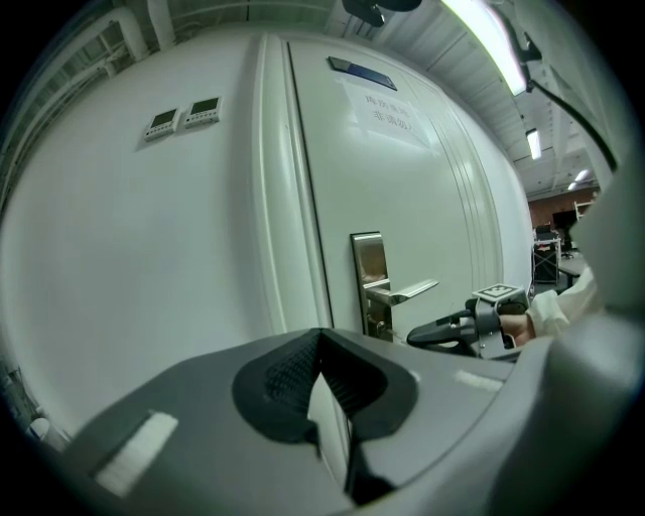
Query: What's the camera's distance to point column 338, row 266?
Result: Around 27.4 centimeters.
Query: What's the camera's distance to point column 424, row 288?
Result: Around 24.7 centimeters.
Query: What's the camera's distance to point column 374, row 313?
Result: Around 28.0 centimeters.
Query: What's the camera's distance to point column 257, row 316?
Result: Around 23.4 centimeters.
Query: What's the camera's distance to point column 203, row 172?
Result: Around 21.6 centimeters.
Query: What's the camera's distance to point column 179, row 285?
Result: Around 20.1 centimeters.
